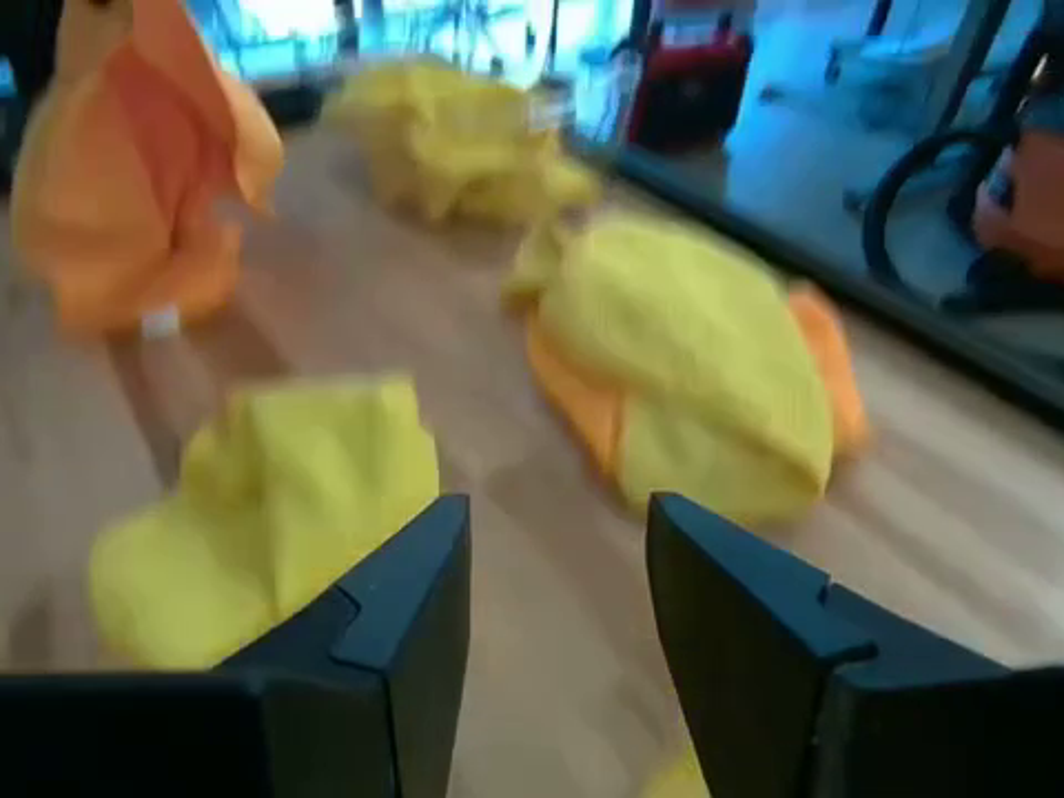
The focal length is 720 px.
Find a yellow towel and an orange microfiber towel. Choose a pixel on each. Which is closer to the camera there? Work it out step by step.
Yellow towel: pixel (313, 464), depth ≈ 28.3 cm
Orange microfiber towel: pixel (149, 136), depth ≈ 40.6 cm
Depths: 28.3 < 40.6
Closer: yellow towel
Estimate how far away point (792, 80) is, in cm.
346.3
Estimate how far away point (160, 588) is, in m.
0.27
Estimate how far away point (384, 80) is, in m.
0.56
